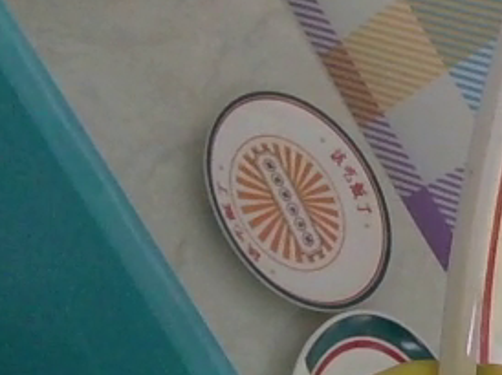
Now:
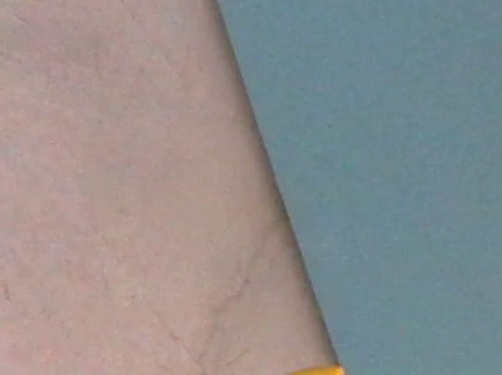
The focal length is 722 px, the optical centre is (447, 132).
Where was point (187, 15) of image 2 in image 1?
out of view
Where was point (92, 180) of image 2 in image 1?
out of view
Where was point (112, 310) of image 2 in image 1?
out of view
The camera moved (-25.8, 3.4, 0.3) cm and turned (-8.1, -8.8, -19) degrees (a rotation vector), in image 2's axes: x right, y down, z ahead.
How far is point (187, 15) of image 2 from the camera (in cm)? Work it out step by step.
Same point in image 1: out of view, so can't triangulate
Depth by eye ≈ 19.6 cm
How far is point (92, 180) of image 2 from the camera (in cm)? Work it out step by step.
Same point in image 1: out of view, so can't triangulate
Depth by eye ≈ 17.1 cm
